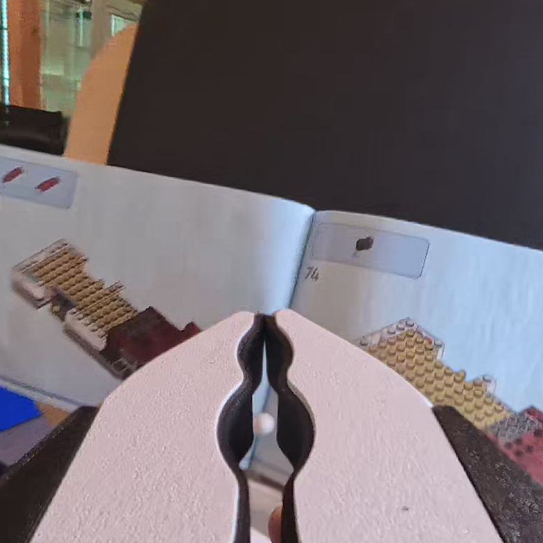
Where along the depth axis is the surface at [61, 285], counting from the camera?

29.6 cm

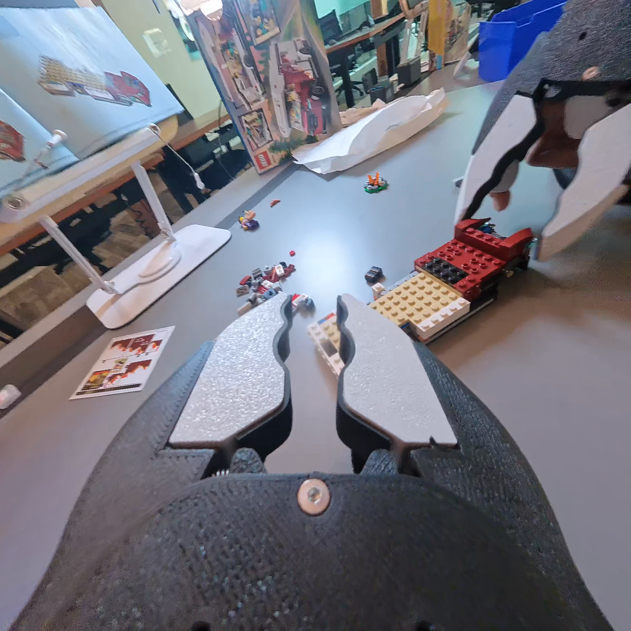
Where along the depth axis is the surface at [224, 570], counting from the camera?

4.1 cm

